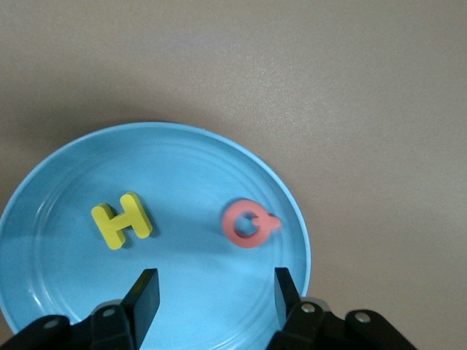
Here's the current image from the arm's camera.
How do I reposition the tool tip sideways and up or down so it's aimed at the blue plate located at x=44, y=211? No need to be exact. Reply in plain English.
Pointing the fingers straight at the blue plate located at x=44, y=211 calls for a shift of 4 in left and 1 in up.

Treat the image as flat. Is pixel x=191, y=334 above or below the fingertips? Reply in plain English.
Pixel x=191, y=334 appears below the fingertips in the image.

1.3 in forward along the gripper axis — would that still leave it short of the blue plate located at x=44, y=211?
nope

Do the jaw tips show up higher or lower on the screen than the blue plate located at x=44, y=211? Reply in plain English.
The jaw tips are lower in the picture.

